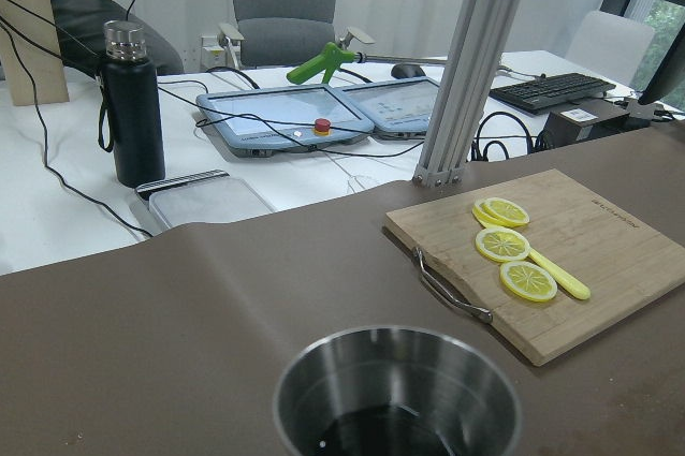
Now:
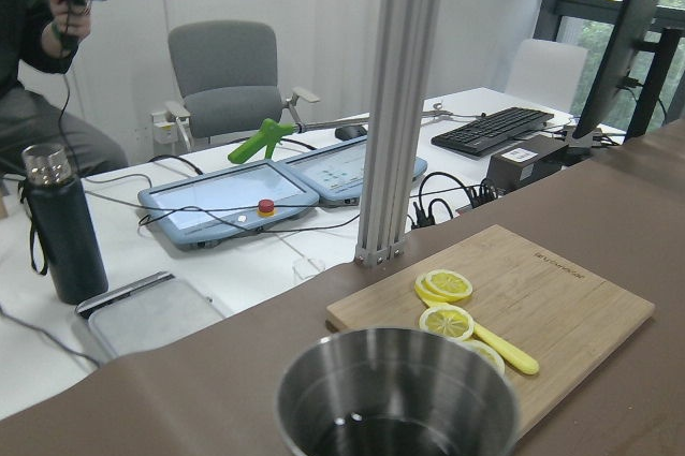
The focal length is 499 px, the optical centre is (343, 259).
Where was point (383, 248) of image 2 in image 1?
[444, 171]
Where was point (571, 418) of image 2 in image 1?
[615, 345]
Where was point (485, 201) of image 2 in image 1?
[543, 149]
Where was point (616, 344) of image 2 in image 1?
[665, 289]
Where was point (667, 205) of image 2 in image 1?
out of view
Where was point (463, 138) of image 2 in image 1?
[521, 94]
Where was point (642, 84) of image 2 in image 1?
out of view
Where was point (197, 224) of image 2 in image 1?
[253, 133]
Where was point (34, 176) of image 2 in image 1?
[112, 50]
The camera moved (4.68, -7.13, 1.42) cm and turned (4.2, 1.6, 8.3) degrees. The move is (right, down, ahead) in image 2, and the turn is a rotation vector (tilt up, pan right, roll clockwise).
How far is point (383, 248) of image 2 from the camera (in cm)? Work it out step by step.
Same point in image 1: (444, 171)
Lens distortion: small
Corrected for the turn = (444, 171) rotated by (-4.2, -1.6, -8.3) degrees = (418, 196)
Shift in y = 196 − 248 = -52 px
Pixels from centre = 196 − 259 = -63 px
Depth = (focal length × move down − pixels from centre × move ahead) ÷ shift = (499 × (-7.13) − (-63) × 1.42) ÷ (-52) = (-3557.87 − (-89.46)) ÷ (-52) = -3468.41 ÷ (-52) = 66.7 cm
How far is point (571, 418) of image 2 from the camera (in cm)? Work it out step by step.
Same point in image 1: (615, 345)
Lens distortion: small
Corrected for the turn = (615, 345) rotated by (-4.2, -1.6, -8.3) degrees = (613, 342)
Shift in y = 342 − 418 = -76 px
Pixels from centre = 342 − 259 = 83 px
Depth = (focal length × move down − pixels from centre × move ahead) ÷ shift = (499 × (-7.13) − 83 × 1.42) ÷ (-76) = (-3557.87 − 117.86) ÷ (-76) = -3675.73 ÷ (-76) = 48.4 cm
